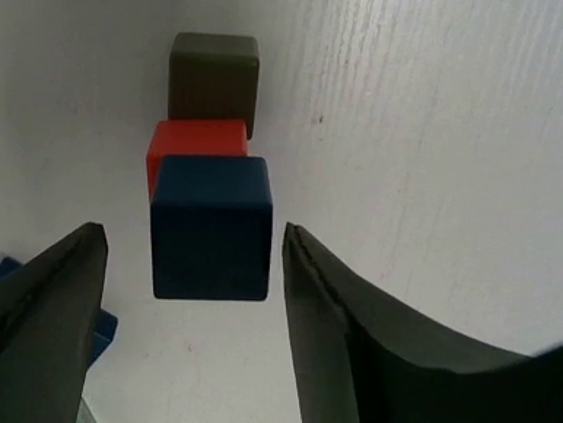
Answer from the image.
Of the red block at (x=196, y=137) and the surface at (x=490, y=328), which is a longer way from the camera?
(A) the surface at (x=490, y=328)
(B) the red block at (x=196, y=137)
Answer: (A)
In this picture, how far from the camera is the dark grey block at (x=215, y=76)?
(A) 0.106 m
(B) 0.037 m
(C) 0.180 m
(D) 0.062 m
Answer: (C)
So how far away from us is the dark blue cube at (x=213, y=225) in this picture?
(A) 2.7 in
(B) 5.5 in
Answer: (B)
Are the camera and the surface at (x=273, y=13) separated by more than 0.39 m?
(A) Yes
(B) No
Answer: (B)
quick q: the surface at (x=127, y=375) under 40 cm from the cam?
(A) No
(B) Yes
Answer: (B)
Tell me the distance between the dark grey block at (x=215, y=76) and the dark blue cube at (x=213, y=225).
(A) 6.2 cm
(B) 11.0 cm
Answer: (A)
